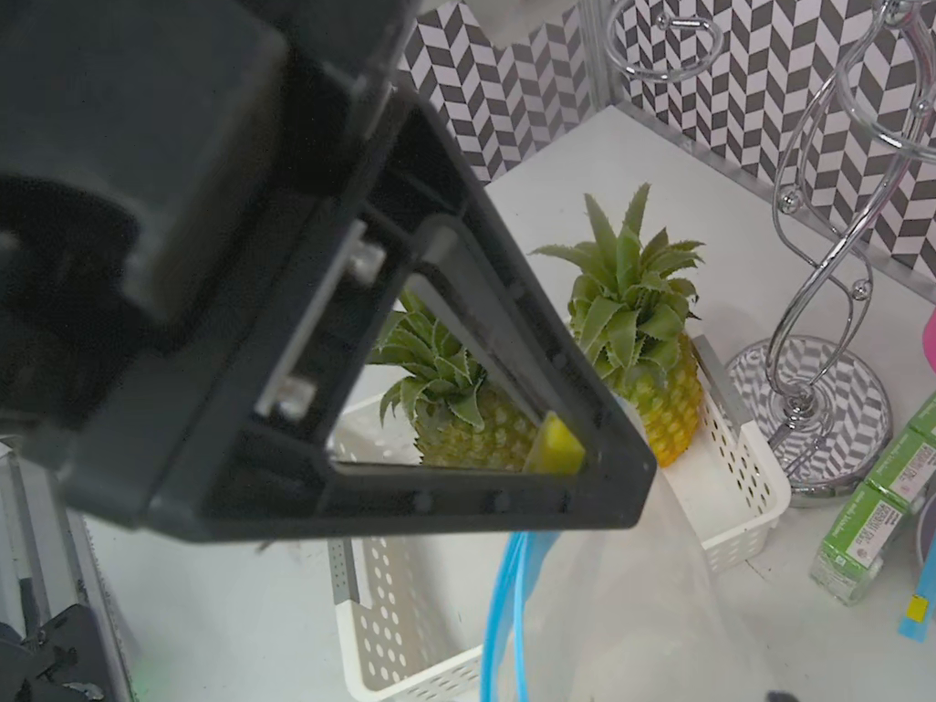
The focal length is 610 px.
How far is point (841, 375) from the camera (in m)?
0.502
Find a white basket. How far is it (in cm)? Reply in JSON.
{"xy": [401, 651], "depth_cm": 42.3}
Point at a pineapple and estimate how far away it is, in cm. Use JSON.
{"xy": [627, 301], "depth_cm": 37.5}
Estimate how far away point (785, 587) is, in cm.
42.2
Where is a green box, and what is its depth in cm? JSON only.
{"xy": [912, 461], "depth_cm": 41.1}
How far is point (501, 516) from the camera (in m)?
0.108
